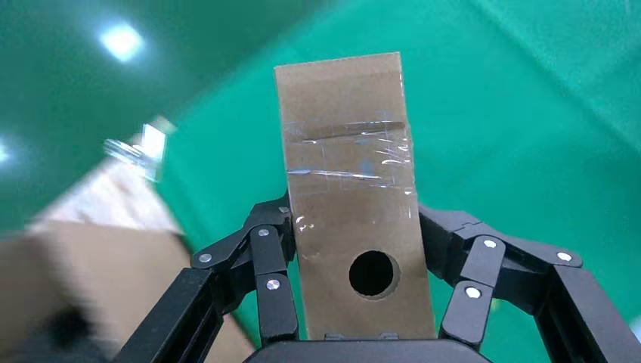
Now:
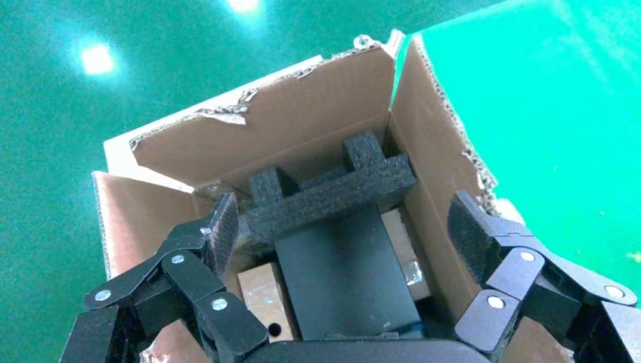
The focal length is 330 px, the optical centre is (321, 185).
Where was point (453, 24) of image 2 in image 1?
[190, 115]
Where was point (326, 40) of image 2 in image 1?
[68, 166]
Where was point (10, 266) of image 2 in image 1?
out of view
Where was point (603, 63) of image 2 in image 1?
hidden
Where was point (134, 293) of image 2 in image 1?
on the gripper
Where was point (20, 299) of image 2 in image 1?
out of view
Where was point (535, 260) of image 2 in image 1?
on the gripper
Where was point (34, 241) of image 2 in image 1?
out of view
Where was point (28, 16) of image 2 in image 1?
out of view
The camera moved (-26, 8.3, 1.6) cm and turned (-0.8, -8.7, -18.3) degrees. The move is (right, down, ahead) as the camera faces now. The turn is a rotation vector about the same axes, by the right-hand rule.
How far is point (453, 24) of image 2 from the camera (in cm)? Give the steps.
Match in image 1: (190, 115)
Lens distortion: small
With the camera's turn undone = (190, 115) rotated by (0.8, 8.7, 18.3) degrees = (272, 85)
Shift in x = 272 - 453 = -181 px
Pixels from centre = 272 - 321 = -49 px
Depth = (focal length * move right - pixels from centre * move ahead) / shift = (330 * (-26) - (-49) * 1.6) / (-181) = (-8580 - (-78.4)) / (-181) = -8501.6 / (-181) = 47.0 cm
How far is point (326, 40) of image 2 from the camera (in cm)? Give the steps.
Match in image 1: (68, 166)
Lens distortion: small
With the camera's turn undone = (68, 166) rotated by (0.8, 8.7, 18.3) degrees = (156, 99)
Shift in x = 156 - 326 = -170 px
Pixels from centre = 156 - 321 = -165 px
Depth = (focal length * move right - pixels from centre * move ahead) / shift = (330 * (-26) - (-165) * 1.6) / (-170) = (-8580 - (-264)) / (-170) = -8316 / (-170) = 48.9 cm
